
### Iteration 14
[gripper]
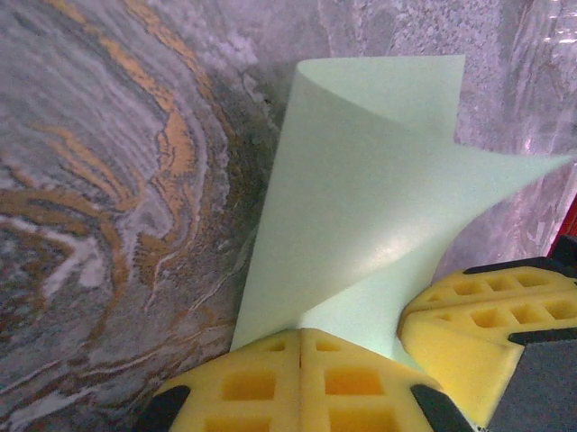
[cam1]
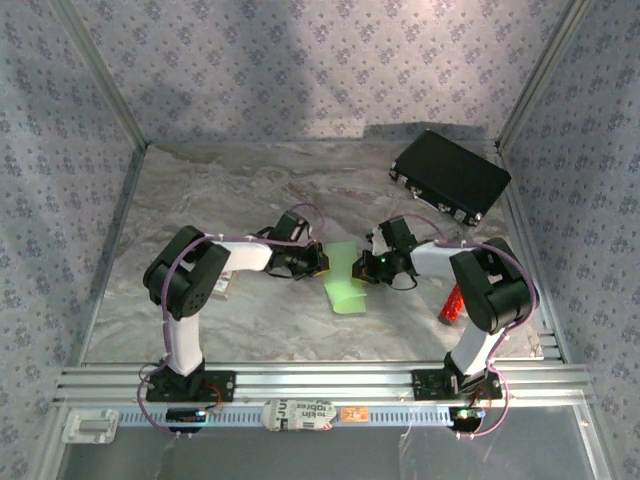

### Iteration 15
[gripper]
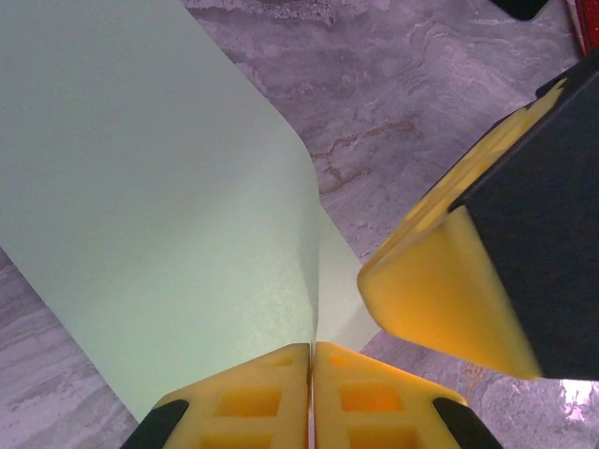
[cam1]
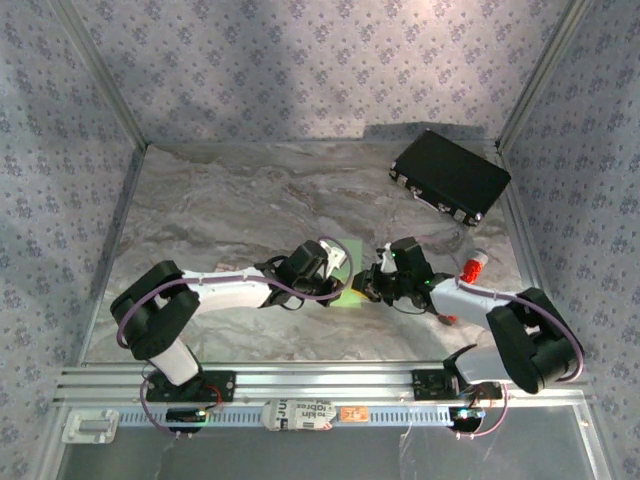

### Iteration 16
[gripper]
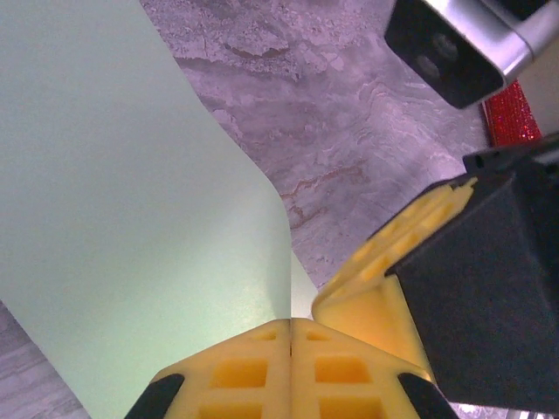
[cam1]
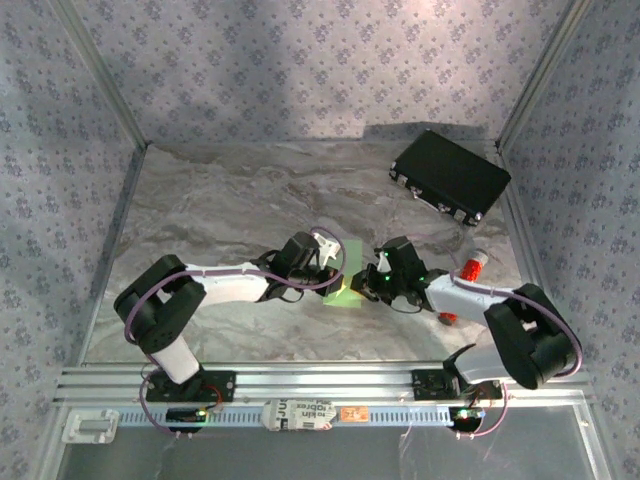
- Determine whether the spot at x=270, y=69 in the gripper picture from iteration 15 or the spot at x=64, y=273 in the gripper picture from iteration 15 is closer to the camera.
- the spot at x=64, y=273 in the gripper picture from iteration 15
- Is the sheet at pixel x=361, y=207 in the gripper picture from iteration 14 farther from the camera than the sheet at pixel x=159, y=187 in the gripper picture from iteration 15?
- no
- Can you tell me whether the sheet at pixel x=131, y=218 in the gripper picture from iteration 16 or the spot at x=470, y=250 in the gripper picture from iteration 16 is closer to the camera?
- the spot at x=470, y=250 in the gripper picture from iteration 16
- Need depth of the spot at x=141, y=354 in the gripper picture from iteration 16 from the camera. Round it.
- ~12 cm
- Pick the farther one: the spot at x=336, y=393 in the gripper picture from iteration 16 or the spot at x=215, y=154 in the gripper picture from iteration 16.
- the spot at x=215, y=154 in the gripper picture from iteration 16
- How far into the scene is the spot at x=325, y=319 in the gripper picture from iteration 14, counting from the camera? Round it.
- ~10 cm
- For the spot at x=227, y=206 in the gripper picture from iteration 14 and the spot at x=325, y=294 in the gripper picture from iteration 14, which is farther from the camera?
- the spot at x=325, y=294 in the gripper picture from iteration 14
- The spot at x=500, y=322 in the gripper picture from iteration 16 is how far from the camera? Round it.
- ~8 cm
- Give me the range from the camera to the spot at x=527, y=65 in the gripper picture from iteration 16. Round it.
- ~9 cm
